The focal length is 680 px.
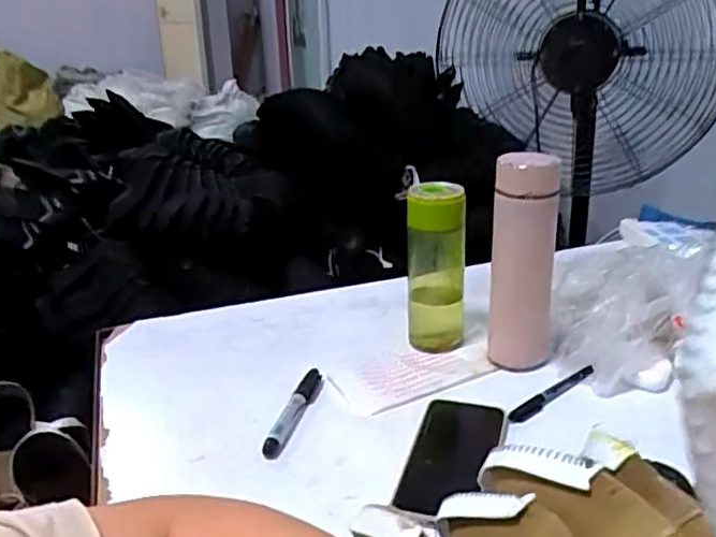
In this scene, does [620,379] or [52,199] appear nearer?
[620,379]

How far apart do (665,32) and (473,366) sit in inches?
38.27

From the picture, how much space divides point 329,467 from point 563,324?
0.30 metres

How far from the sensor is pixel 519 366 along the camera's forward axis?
2.538ft

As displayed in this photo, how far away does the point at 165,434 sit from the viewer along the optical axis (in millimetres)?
676

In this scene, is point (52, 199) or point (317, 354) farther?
point (52, 199)

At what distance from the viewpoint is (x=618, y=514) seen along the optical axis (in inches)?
14.45

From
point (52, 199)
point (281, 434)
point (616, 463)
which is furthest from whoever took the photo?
point (52, 199)

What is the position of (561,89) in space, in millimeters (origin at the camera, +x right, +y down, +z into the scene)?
(437, -383, 1451)

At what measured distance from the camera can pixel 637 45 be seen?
1389 mm

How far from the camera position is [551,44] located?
57.13 inches

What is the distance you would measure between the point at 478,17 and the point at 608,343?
0.98 metres

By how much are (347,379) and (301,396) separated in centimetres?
6.4

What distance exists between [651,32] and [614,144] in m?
0.25

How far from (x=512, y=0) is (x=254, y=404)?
1.12 metres

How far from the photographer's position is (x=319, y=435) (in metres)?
0.66

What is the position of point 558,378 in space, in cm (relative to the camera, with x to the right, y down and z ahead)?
(21.6, 11.8, 72.7)

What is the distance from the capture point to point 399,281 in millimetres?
994

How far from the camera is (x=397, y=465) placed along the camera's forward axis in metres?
0.62

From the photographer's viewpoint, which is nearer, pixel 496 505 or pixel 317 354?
pixel 496 505

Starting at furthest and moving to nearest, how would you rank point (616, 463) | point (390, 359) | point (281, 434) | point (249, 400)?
point (390, 359) > point (249, 400) > point (281, 434) > point (616, 463)

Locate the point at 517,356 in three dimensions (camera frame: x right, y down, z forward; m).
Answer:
(0.182, 0.099, 0.771)

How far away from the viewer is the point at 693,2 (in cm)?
131.5
